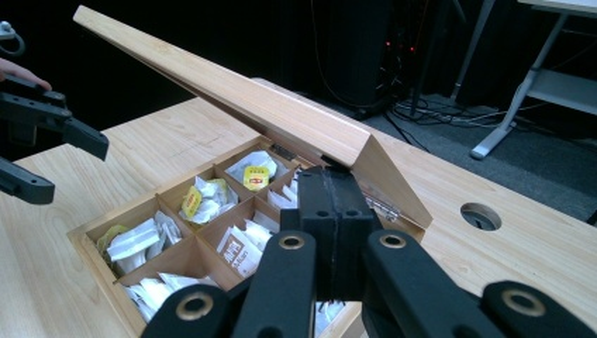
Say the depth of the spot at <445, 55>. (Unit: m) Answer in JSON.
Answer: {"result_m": 2.2}
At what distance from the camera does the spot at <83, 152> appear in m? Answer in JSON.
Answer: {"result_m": 0.5}
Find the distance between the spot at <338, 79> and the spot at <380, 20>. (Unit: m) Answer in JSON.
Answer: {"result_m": 0.4}
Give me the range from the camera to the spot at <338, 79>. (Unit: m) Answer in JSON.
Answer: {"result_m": 1.9}
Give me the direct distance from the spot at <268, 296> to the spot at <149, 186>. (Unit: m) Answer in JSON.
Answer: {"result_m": 0.4}
